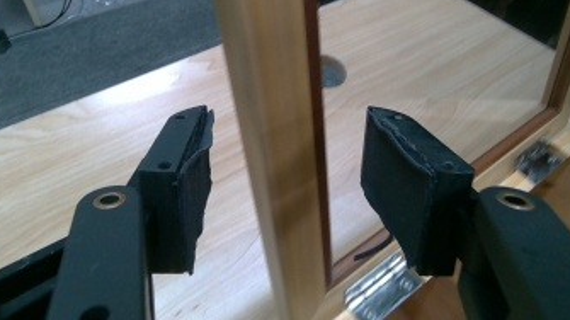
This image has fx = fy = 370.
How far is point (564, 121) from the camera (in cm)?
23.5
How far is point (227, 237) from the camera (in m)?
0.255
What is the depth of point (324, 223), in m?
0.135
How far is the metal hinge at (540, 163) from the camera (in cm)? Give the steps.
Actual size: about 1.9 cm
Opposite edges: (526, 150), (550, 172)
Apparent size = sqrt((550 - 526)^2 + (172 - 150)^2) = 33 px
Distance from the camera = focal length * actual size / apparent size = 370 * 1.9 / 33 = 21.3 cm
